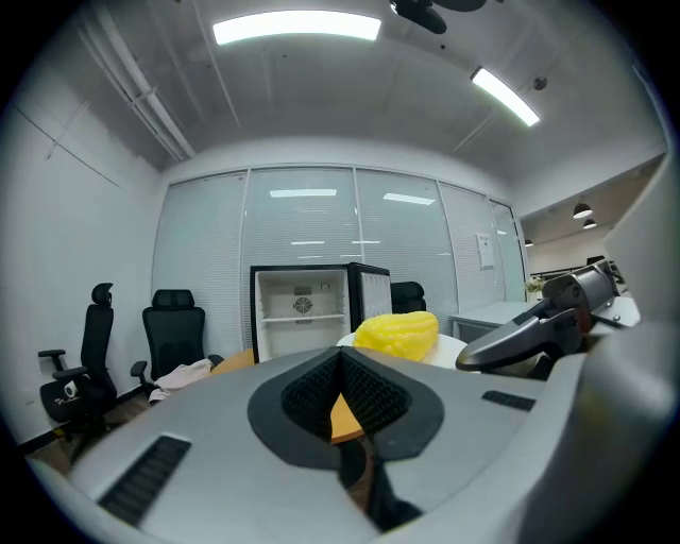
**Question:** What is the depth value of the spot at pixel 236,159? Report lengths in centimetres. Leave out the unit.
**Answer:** 132.1

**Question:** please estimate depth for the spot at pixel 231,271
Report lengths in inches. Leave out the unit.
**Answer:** 45.8

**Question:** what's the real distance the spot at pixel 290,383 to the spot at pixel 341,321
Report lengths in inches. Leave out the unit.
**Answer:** 26.7

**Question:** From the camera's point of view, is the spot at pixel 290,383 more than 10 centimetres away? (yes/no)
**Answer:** No.

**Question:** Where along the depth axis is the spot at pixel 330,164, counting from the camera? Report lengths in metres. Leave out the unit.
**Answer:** 1.457

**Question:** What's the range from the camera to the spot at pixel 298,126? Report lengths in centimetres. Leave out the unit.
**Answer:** 150.0

